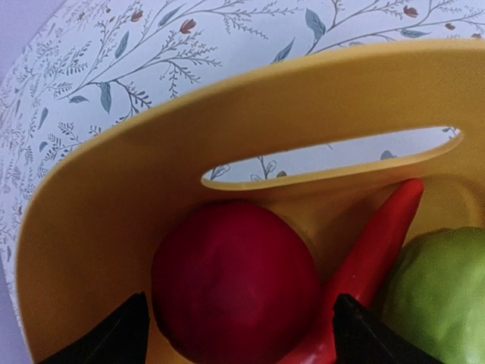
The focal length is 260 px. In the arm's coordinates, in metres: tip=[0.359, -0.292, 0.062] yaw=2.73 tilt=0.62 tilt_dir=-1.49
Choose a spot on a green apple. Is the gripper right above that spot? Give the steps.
Green apple: pixel (435, 290)
Going straight down, the gripper lands at: (241, 309)
Gap right in the picture: about 0.074 m
Gap up in the picture: about 0.010 m
Picture right, in the arm's axes = (cos(yaw), sin(yaw)) = (cos(2.73), sin(2.73)) = (-0.916, 0.400)
Picture up, in the arm's axes = (-sin(yaw), cos(yaw)) = (-0.400, -0.916)
Move = gap right * picture right + gap up * picture up = 0.074 * (-0.916, 0.400) + 0.010 * (-0.400, -0.916) = (-0.072, 0.020) m
Target = tip + move = (0.359, -0.292) + (-0.072, 0.020) = (0.287, -0.272) m
Length of the move = sqrt((-0.072)^2 + 0.020^2) = 0.075 m
Lined up (within 0.02 m)? 0.075 >= 0.02, so no
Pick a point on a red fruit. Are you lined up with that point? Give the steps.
Red fruit: pixel (236, 292)
Going straight down, the gripper lands at: (241, 309)
Gap right in the picture: about 0.004 m
Gap up in the picture: about 0.014 m
Picture right, in the arm's axes = (cos(yaw), sin(yaw)) = (cos(2.73), sin(2.73)) = (-0.916, 0.400)
Picture up, in the arm's axes = (-sin(yaw), cos(yaw)) = (-0.400, -0.916)
Move = gap right * picture right + gap up * picture up = 0.004 * (-0.916, 0.400) + 0.014 * (-0.400, -0.916) = (-0.009, -0.011) m
Target = tip + move = (0.359, -0.292) + (-0.009, -0.011) = (0.350, -0.303) m
Length of the move = sqrt((-0.009)^2 + (-0.011)^2) = 0.014 m
Lined up (within 0.02 m)? 0.014 < 0.02, so yes
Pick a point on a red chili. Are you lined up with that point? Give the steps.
Red chili: pixel (359, 277)
Going straight down, the gripper lands at: (241, 309)
Gap right in the picture: about 0.048 m
Gap up in the picture: about 0.008 m
Picture right, in the arm's axes = (cos(yaw), sin(yaw)) = (cos(2.73), sin(2.73)) = (-0.916, 0.400)
Picture up, in the arm's axes = (-sin(yaw), cos(yaw)) = (-0.400, -0.916)
Move = gap right * picture right + gap up * picture up = 0.048 * (-0.916, 0.400) + 0.008 * (-0.400, -0.916) = (-0.047, 0.012) m
Target = tip + move = (0.359, -0.292) + (-0.047, 0.012) = (0.312, -0.280) m
Length of the move = sqrt((-0.047)^2 + 0.012^2) = 0.049 m
Lined up (within 0.02 m)? 0.049 >= 0.02, so no
